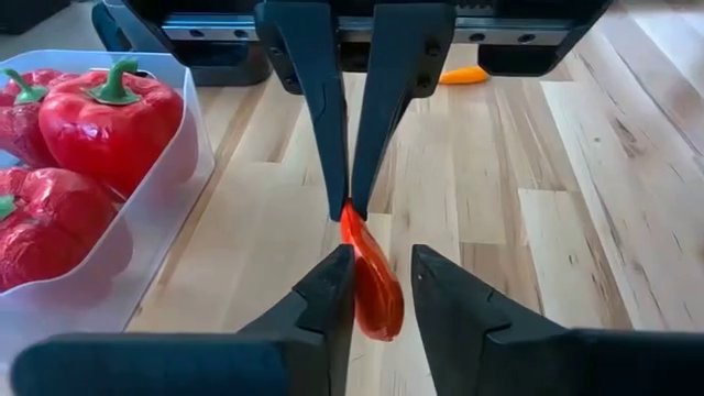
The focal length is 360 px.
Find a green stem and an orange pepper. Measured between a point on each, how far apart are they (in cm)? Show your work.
Green stem: pixel (113, 94), depth: about 20.8 cm
Orange pepper: pixel (377, 287), depth: about 9.5 cm
Difference in the image plane: about 17.1 cm
Depth difference = 20.8 - 9.5 = 11.3 cm
Distance = sqrt(difference in the image plane^2 + depth difference^2) = sqrt(17.1^2 + 11.3^2) = 20.5 cm
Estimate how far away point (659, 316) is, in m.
0.19
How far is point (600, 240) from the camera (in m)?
0.22
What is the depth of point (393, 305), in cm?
9.2
